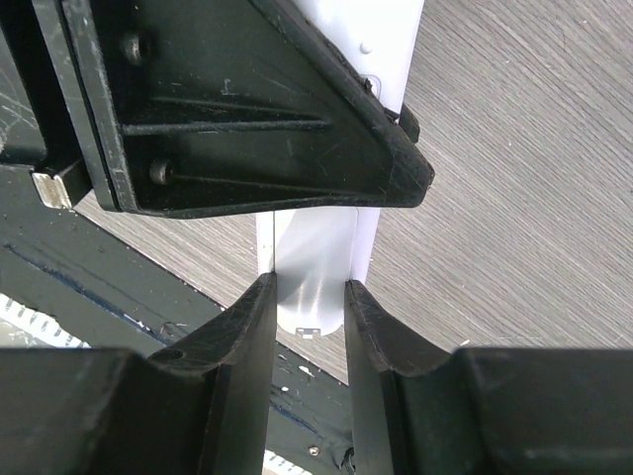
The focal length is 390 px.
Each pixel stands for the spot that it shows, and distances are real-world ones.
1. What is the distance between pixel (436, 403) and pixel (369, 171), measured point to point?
72 millimeters.
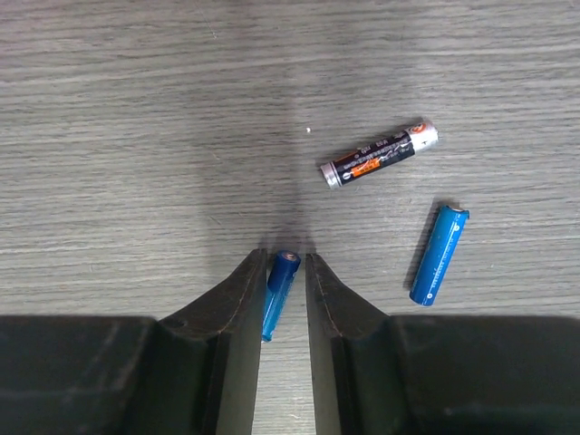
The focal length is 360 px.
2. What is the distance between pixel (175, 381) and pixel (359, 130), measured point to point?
111 millimeters.
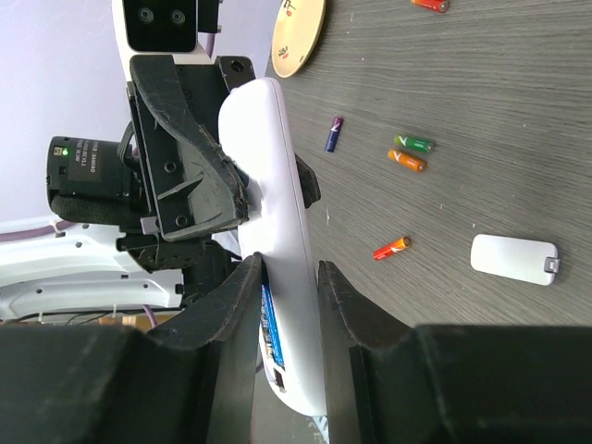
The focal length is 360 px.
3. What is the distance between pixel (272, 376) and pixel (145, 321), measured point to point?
807 millimeters.
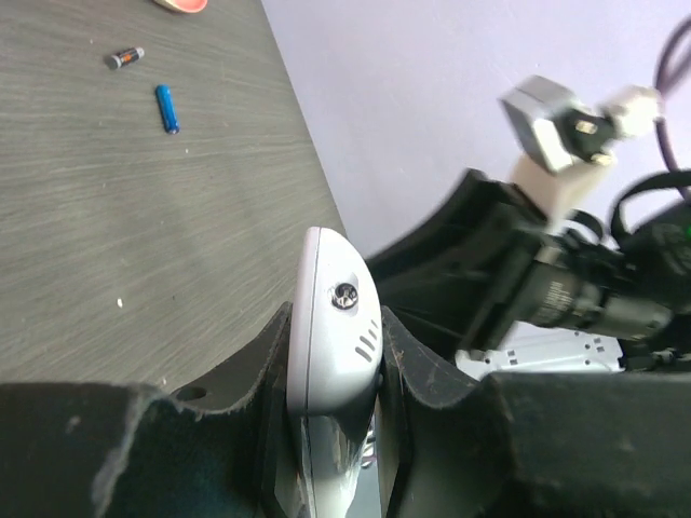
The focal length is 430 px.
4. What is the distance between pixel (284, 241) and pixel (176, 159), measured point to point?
180 millimeters.
